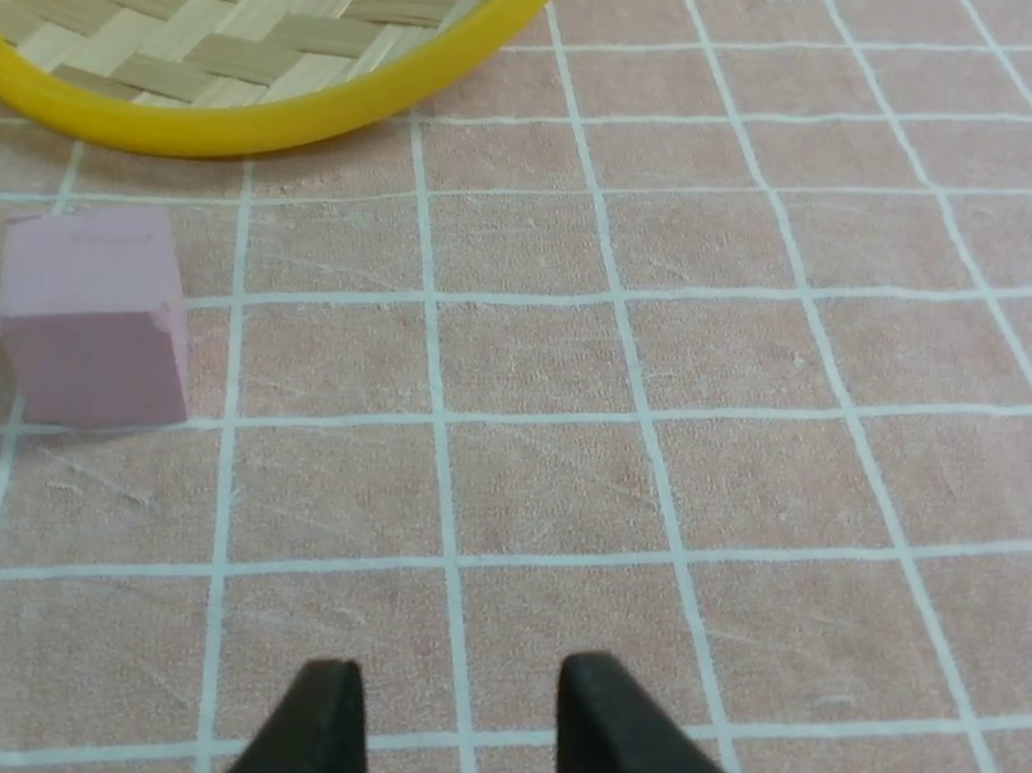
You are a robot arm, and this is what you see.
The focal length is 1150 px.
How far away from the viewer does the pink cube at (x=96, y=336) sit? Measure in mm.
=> Roughly 242 millimetres
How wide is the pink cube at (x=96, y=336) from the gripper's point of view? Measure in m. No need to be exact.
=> Roughly 0.04 metres
